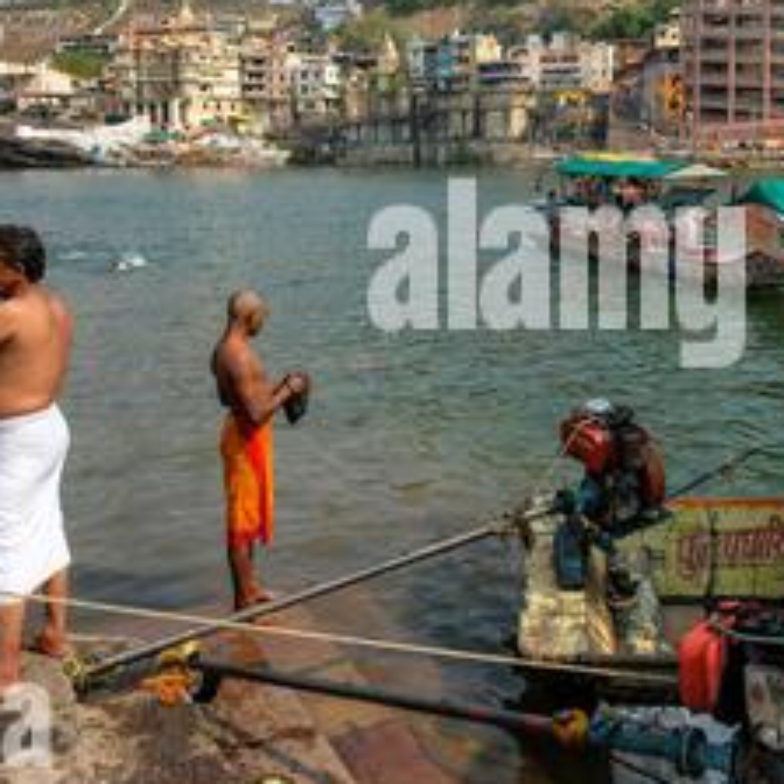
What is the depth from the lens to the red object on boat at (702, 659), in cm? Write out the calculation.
Opposite edges: (705, 617), (705, 713)
True size across the line of sight ~ 40.0 cm
Size in the image = 713 - 617 = 96 px
Focal length ~ 1170 px
Distance from the camera = focal length * true size / size in the image = 1170 * 40.0 / 96 = 487.5 cm
